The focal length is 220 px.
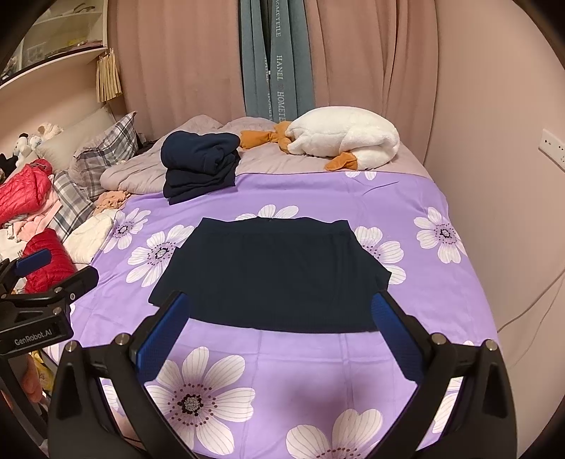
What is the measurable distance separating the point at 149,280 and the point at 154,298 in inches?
3.65

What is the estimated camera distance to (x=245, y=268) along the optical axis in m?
0.512

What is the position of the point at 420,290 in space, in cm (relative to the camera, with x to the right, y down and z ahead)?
(33.3, 14.5, 43.8)

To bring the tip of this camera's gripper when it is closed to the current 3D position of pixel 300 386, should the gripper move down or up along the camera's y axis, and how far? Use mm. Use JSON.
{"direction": "down", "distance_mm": 245}

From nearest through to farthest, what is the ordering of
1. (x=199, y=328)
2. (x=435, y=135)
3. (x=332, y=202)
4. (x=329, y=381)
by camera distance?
(x=329, y=381) → (x=199, y=328) → (x=332, y=202) → (x=435, y=135)

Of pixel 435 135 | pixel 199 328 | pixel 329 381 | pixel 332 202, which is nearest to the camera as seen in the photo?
pixel 329 381

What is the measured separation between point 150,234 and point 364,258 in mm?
675

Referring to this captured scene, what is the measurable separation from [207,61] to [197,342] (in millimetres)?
1512

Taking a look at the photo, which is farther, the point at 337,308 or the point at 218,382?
the point at 337,308

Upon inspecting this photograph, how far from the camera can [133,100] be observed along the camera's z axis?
3.801 ft

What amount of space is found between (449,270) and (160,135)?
1.908 m

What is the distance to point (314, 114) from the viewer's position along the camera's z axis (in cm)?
80.5

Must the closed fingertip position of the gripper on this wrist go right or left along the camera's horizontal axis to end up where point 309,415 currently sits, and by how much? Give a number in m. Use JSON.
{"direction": "right", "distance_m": 0.045}

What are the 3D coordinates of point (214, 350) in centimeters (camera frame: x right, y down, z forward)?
(-14.0, 24.1, 37.6)

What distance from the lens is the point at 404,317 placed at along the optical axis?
0.080 m

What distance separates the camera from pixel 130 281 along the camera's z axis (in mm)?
506

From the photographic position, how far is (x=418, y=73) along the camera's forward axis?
89.1cm

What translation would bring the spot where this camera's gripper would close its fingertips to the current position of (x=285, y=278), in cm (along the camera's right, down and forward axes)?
(0.3, 7.2, 35.9)

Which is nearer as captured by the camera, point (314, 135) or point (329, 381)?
point (329, 381)

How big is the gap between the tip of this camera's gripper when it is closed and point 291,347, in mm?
315

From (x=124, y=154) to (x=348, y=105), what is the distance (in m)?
1.475

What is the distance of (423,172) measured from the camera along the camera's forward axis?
0.761m

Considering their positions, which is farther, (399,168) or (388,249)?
(399,168)

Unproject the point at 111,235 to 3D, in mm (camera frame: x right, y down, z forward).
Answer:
(-672, 18, 652)

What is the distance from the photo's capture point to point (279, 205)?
72.7cm

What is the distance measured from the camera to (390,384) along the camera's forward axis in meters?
0.296

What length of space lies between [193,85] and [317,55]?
846 mm
